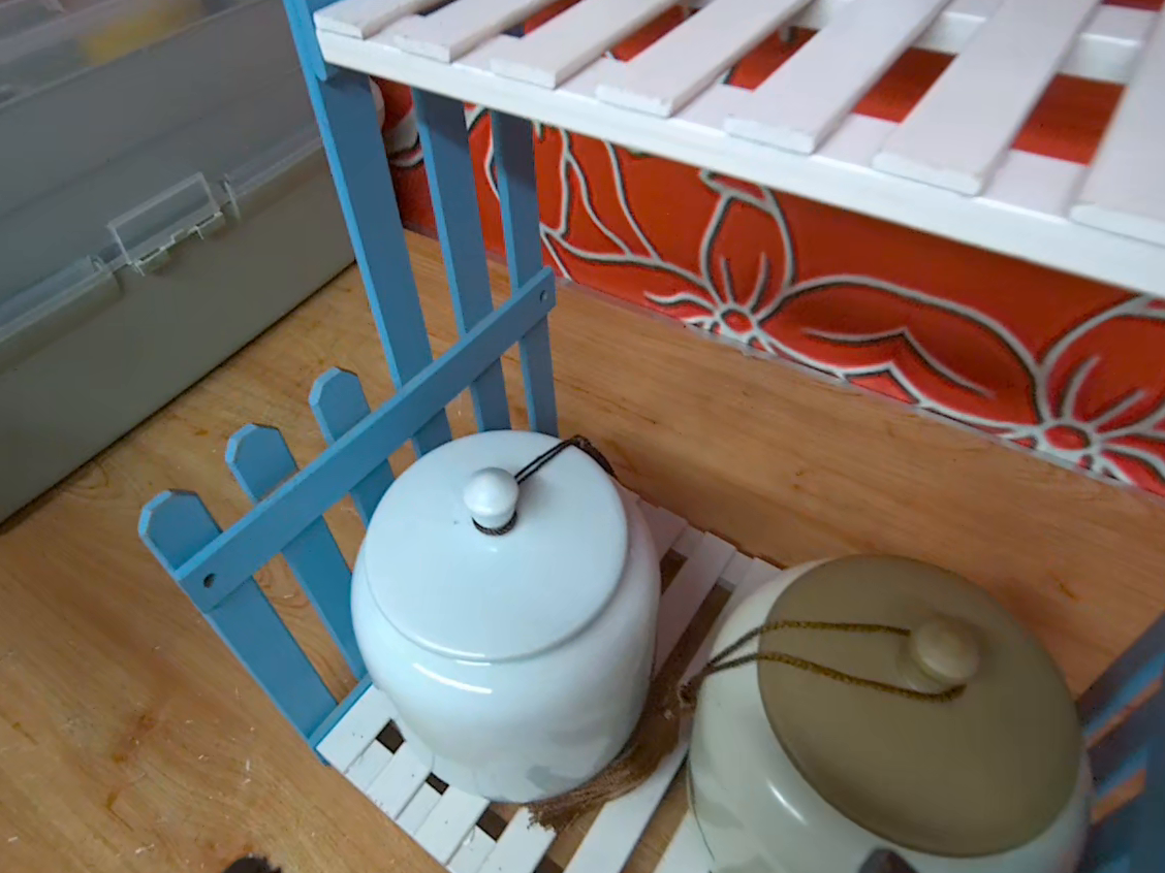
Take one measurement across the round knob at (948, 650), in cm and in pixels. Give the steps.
Real span: about 2.2 cm
Endpoints: (904, 664), (977, 642)
Span in pixels = sqrt((977 - 904)^2 + (664 - 642)^2) = 76 px
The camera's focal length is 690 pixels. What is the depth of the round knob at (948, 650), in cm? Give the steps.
Distance from the camera = focal length * real span / span in pixels = 690 * 2.2 / 76 = 20.0 cm
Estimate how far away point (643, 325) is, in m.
0.551
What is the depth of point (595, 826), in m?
0.308
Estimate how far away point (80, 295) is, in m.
0.428
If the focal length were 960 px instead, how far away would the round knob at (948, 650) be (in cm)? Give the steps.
Distance from the camera = focal length * real span / span in pixels = 960 * 2.2 / 76 = 27.8 cm
